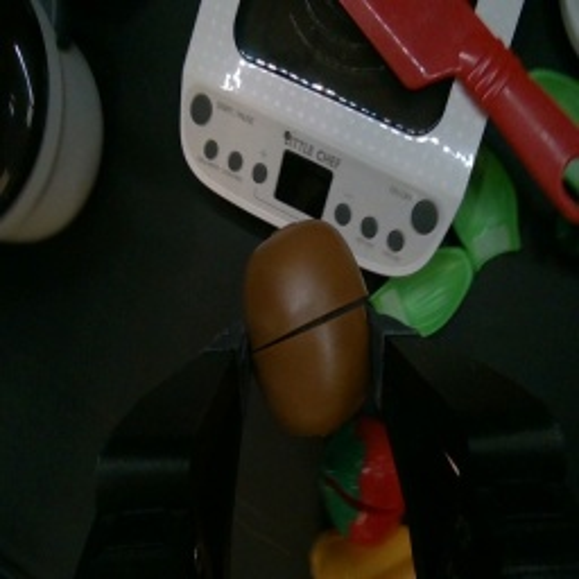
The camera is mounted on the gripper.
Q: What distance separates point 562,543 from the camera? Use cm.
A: About 6.4 cm.
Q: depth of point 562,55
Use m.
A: About 0.195 m.
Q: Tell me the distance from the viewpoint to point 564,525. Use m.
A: About 0.066 m.
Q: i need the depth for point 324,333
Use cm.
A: About 11.7 cm.
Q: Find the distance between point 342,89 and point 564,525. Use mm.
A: About 164 mm.
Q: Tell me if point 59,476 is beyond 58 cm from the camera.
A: Nope.
